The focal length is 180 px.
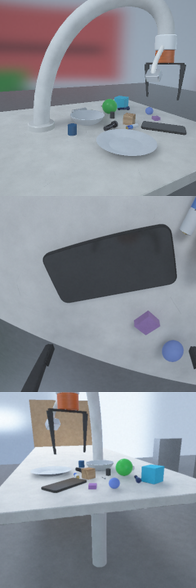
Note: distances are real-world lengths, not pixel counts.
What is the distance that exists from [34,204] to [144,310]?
0.620 feet

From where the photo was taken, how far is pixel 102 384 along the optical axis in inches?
64.02

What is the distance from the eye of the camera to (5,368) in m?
1.83

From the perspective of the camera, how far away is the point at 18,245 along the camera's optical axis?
20.0cm

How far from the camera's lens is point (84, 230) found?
17.9 centimetres

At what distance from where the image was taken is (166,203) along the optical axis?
0.489 ft

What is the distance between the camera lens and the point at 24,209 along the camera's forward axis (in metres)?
0.17

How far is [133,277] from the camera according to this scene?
19.4cm

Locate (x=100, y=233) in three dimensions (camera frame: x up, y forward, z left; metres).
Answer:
(0.064, 0.179, -0.001)

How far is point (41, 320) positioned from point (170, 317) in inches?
7.73

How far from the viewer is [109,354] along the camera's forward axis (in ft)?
0.96

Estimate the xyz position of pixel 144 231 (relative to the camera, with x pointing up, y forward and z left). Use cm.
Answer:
(6.2, 16.2, -4.6)

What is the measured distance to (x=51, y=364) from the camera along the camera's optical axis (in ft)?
5.03

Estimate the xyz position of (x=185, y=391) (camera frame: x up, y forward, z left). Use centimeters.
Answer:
(-110.2, 159.0, -96.6)
